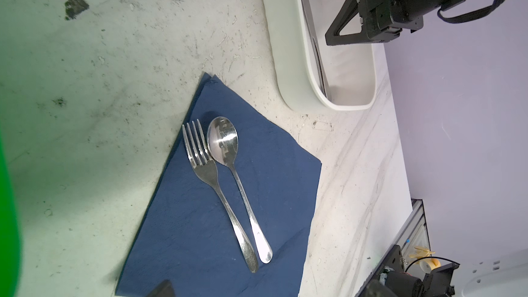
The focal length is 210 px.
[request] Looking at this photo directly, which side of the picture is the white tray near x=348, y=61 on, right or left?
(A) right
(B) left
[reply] A
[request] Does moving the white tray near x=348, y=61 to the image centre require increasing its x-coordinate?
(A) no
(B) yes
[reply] A
